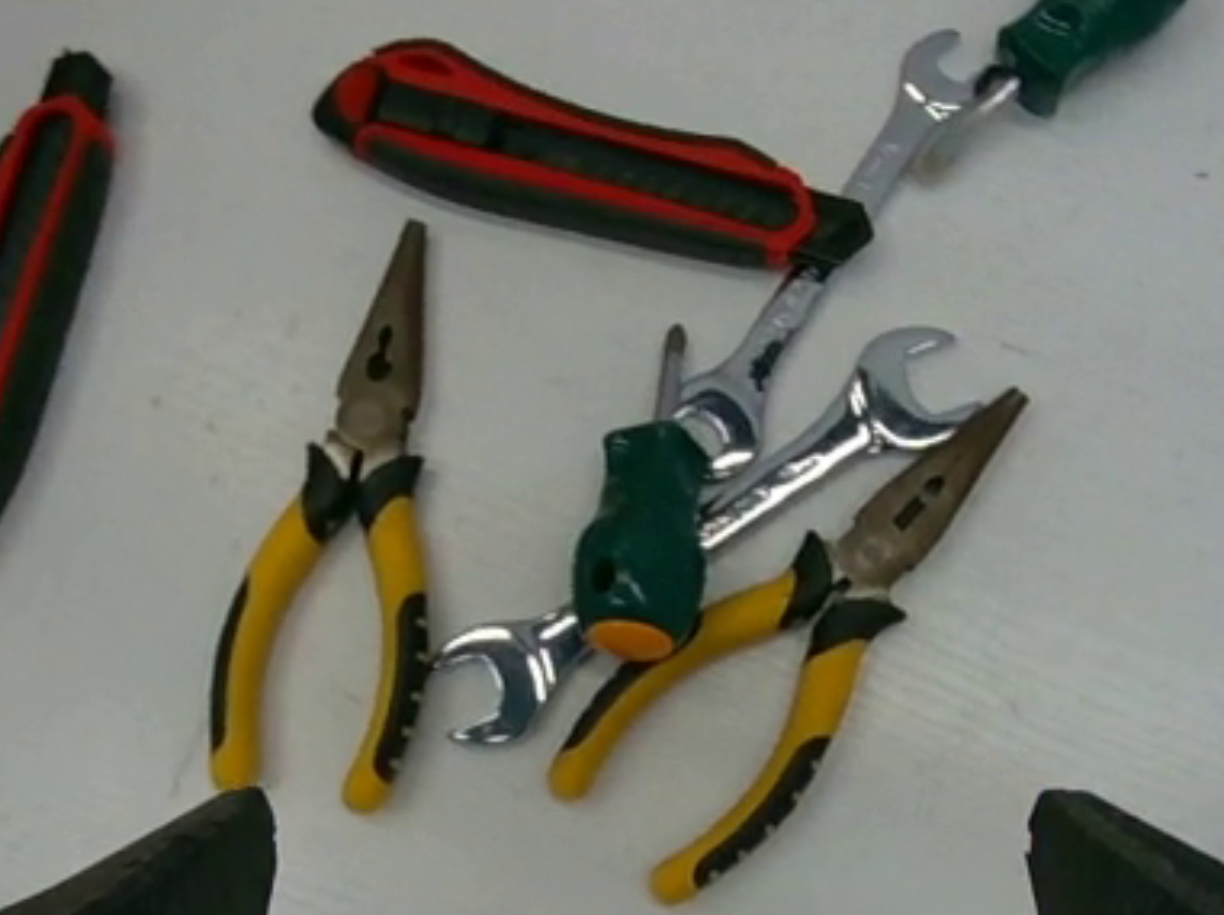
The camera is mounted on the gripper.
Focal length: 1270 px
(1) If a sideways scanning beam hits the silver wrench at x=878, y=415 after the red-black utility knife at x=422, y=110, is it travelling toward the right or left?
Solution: right
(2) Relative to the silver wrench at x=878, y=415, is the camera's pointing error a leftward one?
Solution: yes
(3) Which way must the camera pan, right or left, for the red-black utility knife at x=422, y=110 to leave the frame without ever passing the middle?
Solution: right
